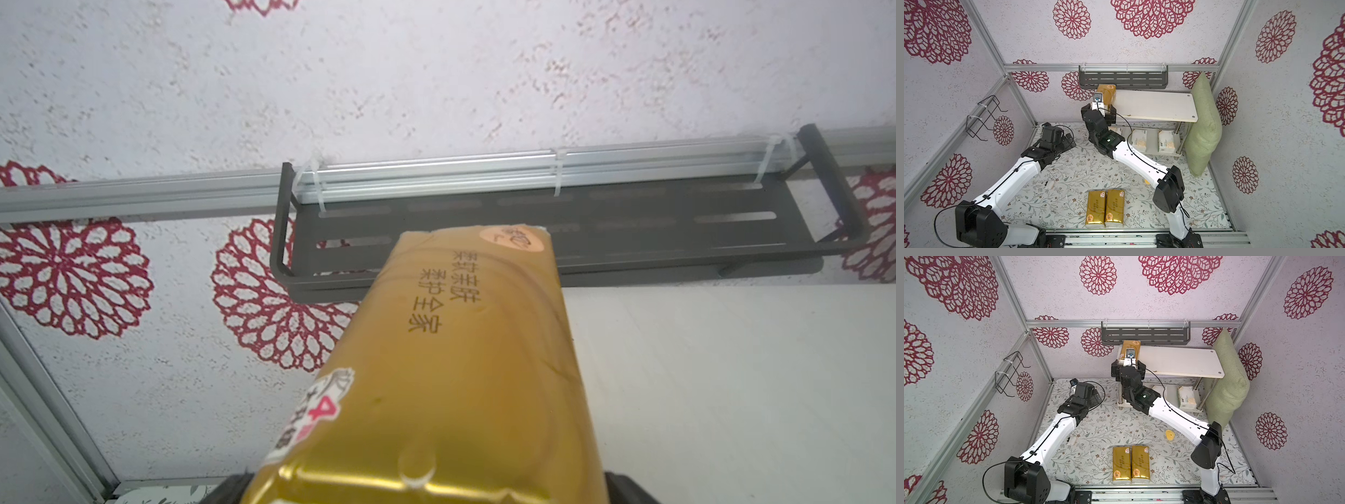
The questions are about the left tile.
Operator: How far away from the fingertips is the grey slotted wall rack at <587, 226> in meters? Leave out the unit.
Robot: 0.31
